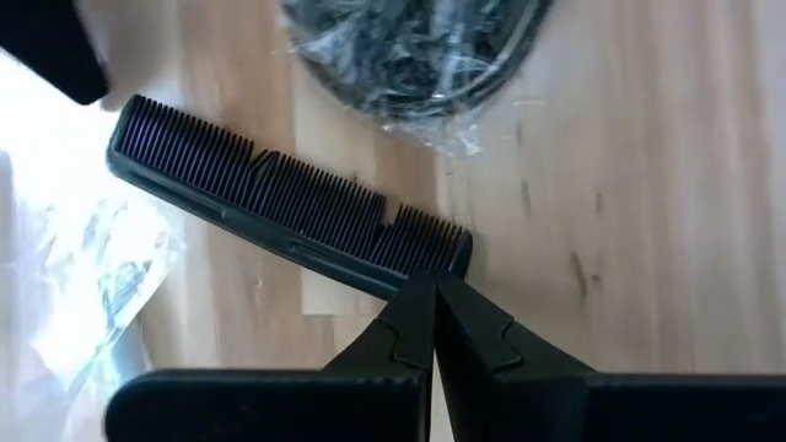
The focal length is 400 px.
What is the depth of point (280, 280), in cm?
11.6
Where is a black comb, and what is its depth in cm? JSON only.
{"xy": [283, 203], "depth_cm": 10.9}
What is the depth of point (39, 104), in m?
0.138
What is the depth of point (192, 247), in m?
0.123
